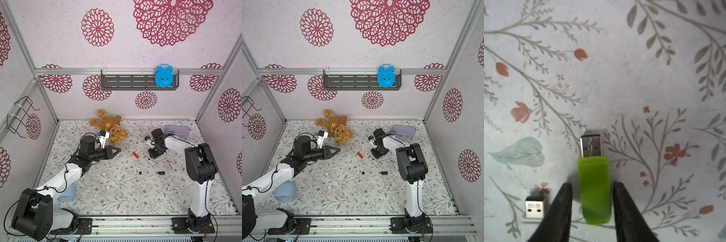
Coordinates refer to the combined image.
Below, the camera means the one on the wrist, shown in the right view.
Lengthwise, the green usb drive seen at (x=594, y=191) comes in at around 5.5 cm.
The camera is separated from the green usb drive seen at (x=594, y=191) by 8.8 cm.
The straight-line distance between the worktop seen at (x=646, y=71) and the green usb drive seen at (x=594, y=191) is 7.2 cm.
